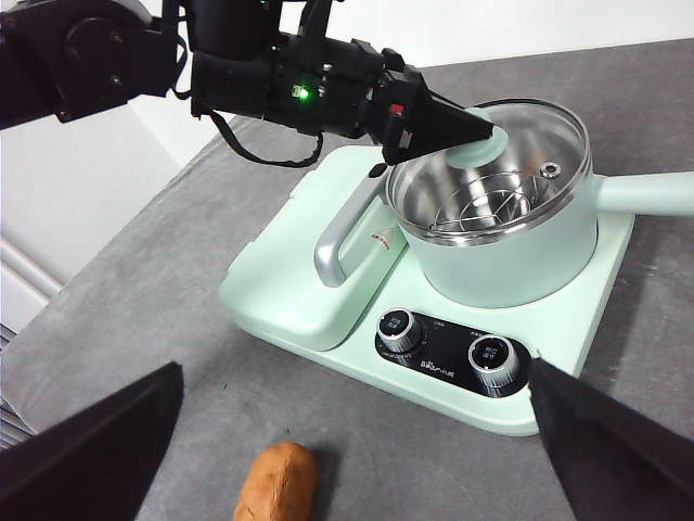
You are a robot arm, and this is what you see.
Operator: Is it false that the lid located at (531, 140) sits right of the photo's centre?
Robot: no
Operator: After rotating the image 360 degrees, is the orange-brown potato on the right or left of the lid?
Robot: left
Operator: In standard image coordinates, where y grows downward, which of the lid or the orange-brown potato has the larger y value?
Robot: the orange-brown potato
